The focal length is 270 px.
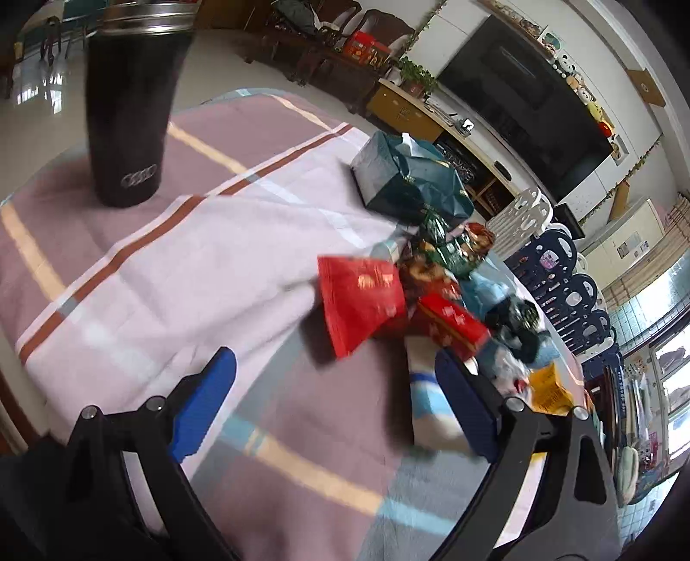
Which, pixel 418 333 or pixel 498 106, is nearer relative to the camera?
pixel 418 333

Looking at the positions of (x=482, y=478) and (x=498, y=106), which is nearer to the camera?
(x=482, y=478)

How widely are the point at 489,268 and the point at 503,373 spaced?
253 mm

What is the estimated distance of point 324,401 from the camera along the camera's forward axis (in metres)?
0.162

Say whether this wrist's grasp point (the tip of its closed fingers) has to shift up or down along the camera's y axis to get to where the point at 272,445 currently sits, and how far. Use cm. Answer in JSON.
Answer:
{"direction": "down", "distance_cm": 6.4}

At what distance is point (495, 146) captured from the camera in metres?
1.939

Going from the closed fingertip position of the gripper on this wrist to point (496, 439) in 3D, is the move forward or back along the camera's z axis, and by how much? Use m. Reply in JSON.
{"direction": "back", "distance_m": 0.072}

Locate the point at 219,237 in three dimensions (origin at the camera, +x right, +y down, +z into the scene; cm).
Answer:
(-8.6, -3.0, 18.5)

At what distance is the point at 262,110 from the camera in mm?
326

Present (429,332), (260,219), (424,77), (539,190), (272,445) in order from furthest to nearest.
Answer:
(424,77) > (539,190) > (260,219) > (429,332) > (272,445)

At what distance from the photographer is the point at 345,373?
0.181m

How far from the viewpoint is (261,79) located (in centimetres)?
165.8

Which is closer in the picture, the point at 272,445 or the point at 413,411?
the point at 272,445

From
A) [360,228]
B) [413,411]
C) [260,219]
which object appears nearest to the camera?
[413,411]

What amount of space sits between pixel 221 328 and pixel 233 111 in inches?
12.20

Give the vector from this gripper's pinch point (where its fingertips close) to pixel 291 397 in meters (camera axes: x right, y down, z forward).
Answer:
(-0.026, 0.041, 0.023)

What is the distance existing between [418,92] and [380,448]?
2.418 metres

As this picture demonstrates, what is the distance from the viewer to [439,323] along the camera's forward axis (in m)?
0.182

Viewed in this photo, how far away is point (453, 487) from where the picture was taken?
0.524 ft

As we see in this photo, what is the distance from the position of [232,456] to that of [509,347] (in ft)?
0.787

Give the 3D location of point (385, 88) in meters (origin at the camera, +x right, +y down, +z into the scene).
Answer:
(0.413, -1.512, 1.705)

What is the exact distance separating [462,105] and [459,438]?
2621 mm

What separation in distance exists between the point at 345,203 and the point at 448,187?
0.142 meters

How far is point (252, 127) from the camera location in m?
0.291

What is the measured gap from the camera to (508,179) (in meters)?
1.892

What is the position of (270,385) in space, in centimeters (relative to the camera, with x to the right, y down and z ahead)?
(-3.9, 6.7, 15.1)

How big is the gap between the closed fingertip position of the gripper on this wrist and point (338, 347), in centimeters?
4.2
